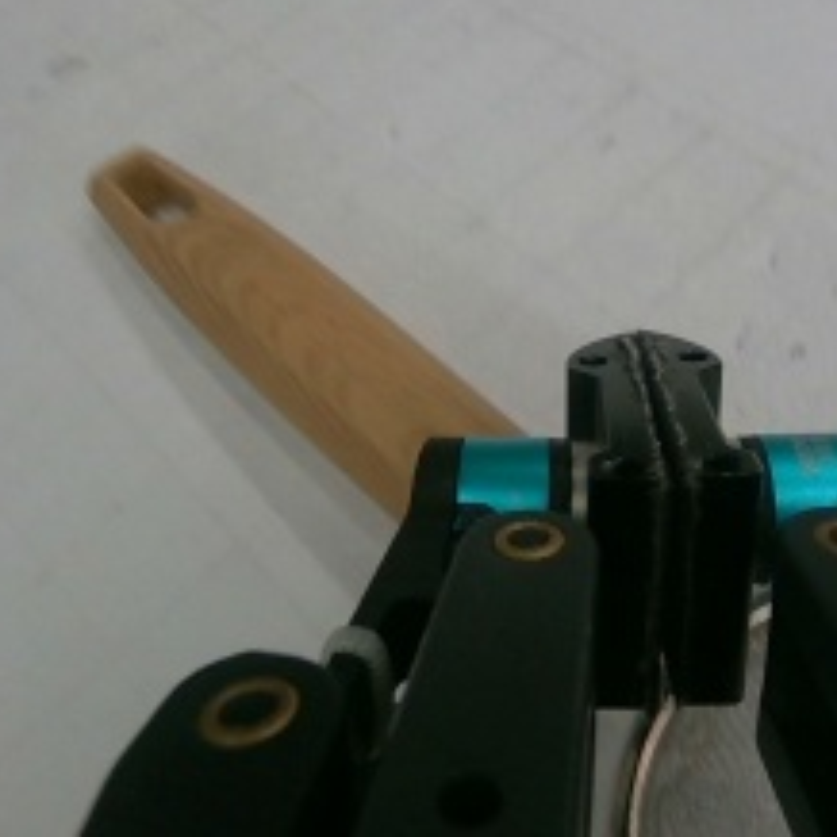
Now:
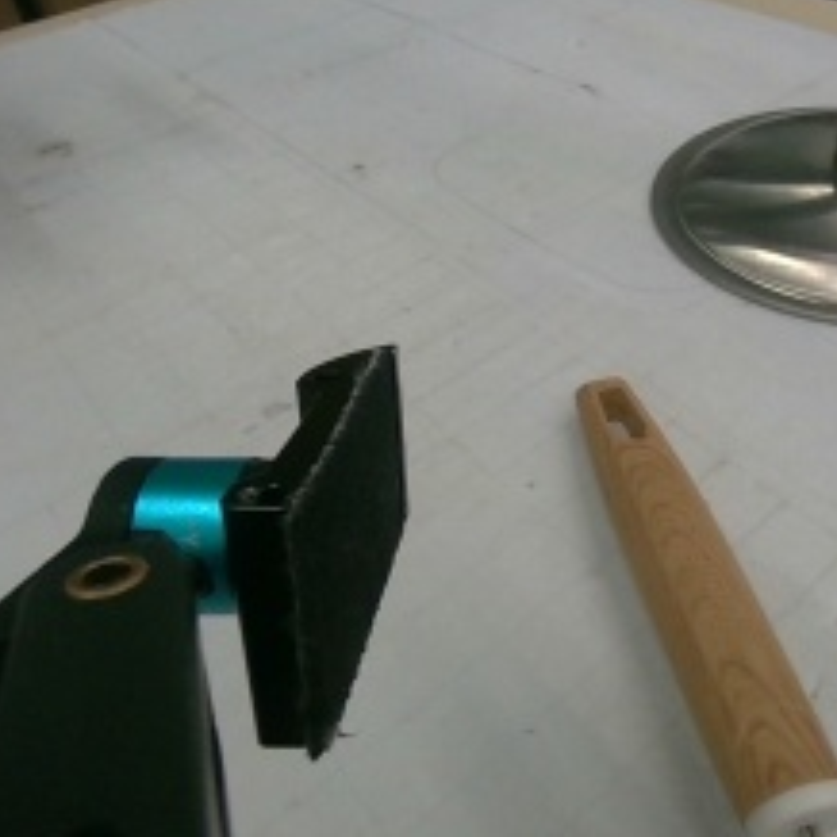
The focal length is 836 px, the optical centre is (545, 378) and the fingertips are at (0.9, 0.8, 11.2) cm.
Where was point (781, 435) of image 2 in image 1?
[703, 57]
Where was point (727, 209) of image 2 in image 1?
out of view
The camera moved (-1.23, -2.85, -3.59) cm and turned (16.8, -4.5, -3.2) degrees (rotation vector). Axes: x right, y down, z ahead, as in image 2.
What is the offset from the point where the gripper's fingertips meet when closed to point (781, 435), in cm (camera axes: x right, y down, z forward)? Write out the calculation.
In image 1: (703, 57)
Lens distortion: small
Corrected for the turn = (703, 57) rotated by (-16.8, 4.5, 3.2) degrees = (771, 324)
Shift in y = 324 - 435 = -111 px
Pixels from centre = 324 - 378 = -54 px
Depth = (focal length * move down - pixels from centre * move ahead) / shift = (836 * (-2.85) - (-54) * (-3.59)) / (-111) = (-2382.6 - 193.86) / (-111) = -2576.46 / (-111) = 23.2 cm
Right of the camera = (x - centre x) * depth / focal length = (781 - 545) * 23.2 / 836 = 6.5 cm
Down from the camera = (y - centre y) * depth / focal length = (435 - 378) * 23.2 / 836 = 1.6 cm
From the fingertips = (right, down, depth) - fingertips = (6.5, 1.6, 23.2) - (0.9, 0.8, 11.2) = (5.6, 0.8, 12.0) cm
Would closing now pinch that exact spot? no
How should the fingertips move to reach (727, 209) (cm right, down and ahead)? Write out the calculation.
In image 1: out of view, so can't triangulate
Estimated depth: about 29.8 cm
Right of the camera = (x - centre x) * depth / focal length = (727 - 545) * 29.8 / 836 = 6.5 cm
Down from the camera = (y - centre y) * depth / focal length = (209 - 378) * 29.8 / 836 = -6.0 cm
From the fingertips = (right, down, depth) - fingertips = (6.5, -6.0, 29.8) - (0.9, 0.8, 11.2) = (5.6, -6.8, 18.6) cm
Would closing now pinch that exact spot? no
